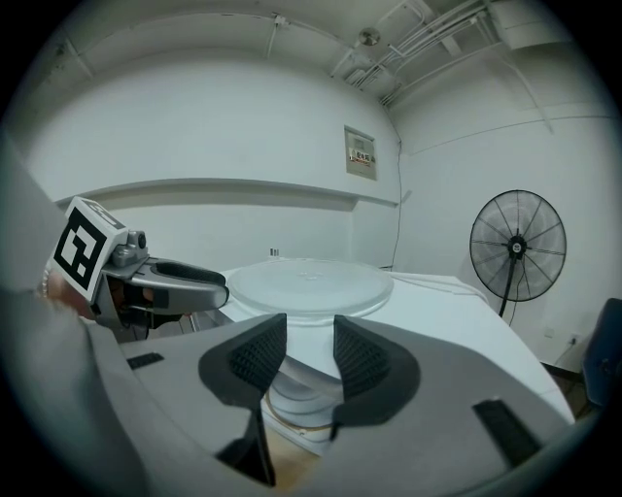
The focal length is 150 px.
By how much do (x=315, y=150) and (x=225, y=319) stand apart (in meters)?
1.345

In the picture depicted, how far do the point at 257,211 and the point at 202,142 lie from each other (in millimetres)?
669

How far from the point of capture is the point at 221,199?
99.8 centimetres

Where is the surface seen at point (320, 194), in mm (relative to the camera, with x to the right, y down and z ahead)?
(79, -472, 1342)

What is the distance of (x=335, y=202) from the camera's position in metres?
1.421

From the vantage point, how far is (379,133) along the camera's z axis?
1.447m

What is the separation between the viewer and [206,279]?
0.580 ft

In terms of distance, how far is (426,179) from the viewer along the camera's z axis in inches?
51.17

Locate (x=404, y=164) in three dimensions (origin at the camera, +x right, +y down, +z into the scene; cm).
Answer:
(115.1, -99.3, 150.9)

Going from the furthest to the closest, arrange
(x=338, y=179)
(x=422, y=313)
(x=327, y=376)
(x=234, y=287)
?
(x=338, y=179) > (x=234, y=287) > (x=422, y=313) > (x=327, y=376)

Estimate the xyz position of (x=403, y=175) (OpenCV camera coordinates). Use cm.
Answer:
(113.0, -85.4, 153.5)

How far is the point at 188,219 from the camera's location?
2.967ft

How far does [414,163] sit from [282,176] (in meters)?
1.545

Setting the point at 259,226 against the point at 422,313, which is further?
the point at 259,226

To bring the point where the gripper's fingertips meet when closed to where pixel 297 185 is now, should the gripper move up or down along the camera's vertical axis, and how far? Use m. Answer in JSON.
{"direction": "up", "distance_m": 0.525}

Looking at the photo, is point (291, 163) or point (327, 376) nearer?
point (327, 376)

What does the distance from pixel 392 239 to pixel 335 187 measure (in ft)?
3.133

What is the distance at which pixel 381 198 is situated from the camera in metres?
1.487

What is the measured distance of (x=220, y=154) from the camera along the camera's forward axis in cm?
84.0

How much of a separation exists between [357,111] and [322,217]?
53.21 inches

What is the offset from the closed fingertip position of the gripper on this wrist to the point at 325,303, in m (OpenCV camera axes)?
(0.021, 0.011, 0.046)

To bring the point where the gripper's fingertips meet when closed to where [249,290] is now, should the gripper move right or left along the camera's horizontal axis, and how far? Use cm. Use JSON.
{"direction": "left", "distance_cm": 7.7}

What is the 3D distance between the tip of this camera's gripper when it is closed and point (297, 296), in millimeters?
65

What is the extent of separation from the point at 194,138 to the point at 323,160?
1.029m

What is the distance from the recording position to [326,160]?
3.887 ft

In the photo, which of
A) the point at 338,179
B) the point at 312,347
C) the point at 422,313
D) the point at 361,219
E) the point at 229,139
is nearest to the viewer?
the point at 312,347

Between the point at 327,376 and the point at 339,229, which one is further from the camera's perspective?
the point at 339,229
